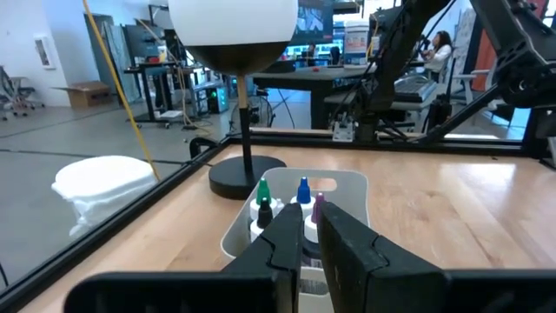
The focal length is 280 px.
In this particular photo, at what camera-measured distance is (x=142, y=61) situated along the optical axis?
432.4cm

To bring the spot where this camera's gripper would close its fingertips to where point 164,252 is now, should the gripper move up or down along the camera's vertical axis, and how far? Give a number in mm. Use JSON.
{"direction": "down", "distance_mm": 102}

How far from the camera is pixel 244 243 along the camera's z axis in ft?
0.944

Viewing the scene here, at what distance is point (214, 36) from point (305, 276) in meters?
0.330

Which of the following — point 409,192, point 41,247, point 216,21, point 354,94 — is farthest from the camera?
point 41,247

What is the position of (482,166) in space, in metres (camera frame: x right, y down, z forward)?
(0.428, 0.015, 0.589)

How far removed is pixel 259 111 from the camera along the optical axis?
137.85 inches

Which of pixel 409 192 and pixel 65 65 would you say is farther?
pixel 65 65

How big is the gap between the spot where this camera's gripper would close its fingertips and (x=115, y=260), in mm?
346

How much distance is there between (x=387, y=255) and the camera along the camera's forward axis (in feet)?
0.207

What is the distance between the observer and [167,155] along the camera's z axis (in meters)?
3.067

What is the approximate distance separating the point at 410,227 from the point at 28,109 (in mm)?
7040

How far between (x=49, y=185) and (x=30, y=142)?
1.872m

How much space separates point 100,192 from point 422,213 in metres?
1.101

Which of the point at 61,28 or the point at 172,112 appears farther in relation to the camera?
the point at 61,28

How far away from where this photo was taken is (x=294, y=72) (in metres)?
1.300

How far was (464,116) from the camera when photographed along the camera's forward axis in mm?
632

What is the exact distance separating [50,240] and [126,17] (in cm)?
426.0

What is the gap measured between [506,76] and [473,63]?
4589 millimetres

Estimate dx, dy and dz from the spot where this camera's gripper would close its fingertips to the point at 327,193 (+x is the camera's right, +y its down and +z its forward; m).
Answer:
(0.056, 0.029, 0.290)

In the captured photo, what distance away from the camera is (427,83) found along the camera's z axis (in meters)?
1.097

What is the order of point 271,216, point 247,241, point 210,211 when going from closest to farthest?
point 271,216
point 247,241
point 210,211

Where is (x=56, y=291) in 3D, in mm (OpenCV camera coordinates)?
(-248, 147, 309)

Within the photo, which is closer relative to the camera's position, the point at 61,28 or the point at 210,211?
the point at 210,211

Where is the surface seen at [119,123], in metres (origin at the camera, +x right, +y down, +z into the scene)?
(-2.570, -0.570, 4.471)

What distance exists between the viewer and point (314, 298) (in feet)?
0.763

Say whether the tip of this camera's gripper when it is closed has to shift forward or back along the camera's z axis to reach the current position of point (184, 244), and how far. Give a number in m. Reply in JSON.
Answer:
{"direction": "forward", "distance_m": 0.270}
